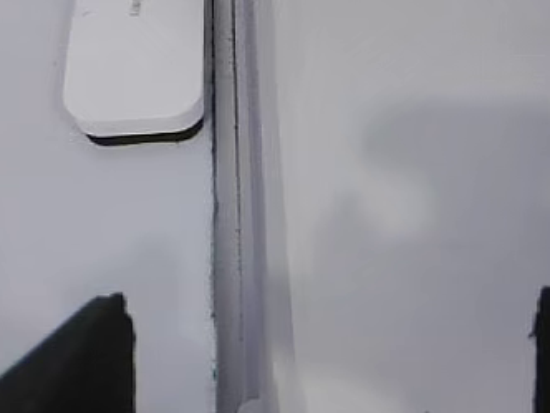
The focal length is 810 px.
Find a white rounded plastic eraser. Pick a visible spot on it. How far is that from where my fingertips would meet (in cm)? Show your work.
Where the fingertips would meet: pixel (330, 344), depth: about 12.1 cm
White rounded plastic eraser: pixel (133, 83), depth: about 35.5 cm
Ahead = object depth - fingertip depth = 35.5 - 12.1 = 23.4 cm
Right of the fingertips: about -8.8 cm
Down from the fingertips: about -6.5 cm
Straight-line distance = sqrt(ahead^2 + right^2 + down^2) = sqrt(23.4^2 + (-8.8)^2 + (-6.5)^2) = 25.8 cm
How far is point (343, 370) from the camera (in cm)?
31.5
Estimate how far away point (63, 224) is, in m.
0.347
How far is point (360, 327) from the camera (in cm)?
32.6
